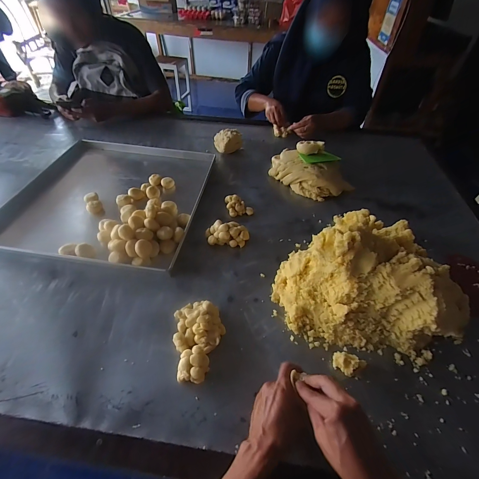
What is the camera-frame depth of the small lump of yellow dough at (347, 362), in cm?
48.1
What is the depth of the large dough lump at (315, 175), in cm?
86.1
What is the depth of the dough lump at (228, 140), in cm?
98.7
